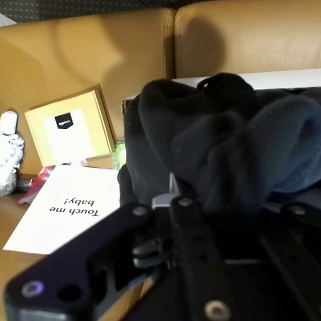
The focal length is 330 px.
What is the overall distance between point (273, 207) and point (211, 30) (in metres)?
0.71

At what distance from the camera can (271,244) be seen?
0.10 metres

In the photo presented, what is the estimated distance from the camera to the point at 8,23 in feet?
3.80

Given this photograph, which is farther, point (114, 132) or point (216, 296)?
point (114, 132)

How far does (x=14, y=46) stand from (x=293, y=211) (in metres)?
0.96

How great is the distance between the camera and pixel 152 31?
789 mm

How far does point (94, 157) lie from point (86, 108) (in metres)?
0.14

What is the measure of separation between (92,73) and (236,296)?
0.83 metres

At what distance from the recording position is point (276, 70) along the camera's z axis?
29.09 inches

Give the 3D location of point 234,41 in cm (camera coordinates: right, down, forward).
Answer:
(16.6, -26.8, 75.1)

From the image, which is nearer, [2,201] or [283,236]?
[283,236]

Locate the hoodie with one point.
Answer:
(254,143)

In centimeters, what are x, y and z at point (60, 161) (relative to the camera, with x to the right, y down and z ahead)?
(-28.1, 0.3, 89.9)

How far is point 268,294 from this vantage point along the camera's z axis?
0.286ft

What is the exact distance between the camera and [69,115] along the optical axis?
85.1cm

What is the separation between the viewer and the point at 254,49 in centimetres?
74.3

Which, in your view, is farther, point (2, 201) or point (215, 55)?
point (2, 201)

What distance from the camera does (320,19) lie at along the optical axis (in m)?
0.70
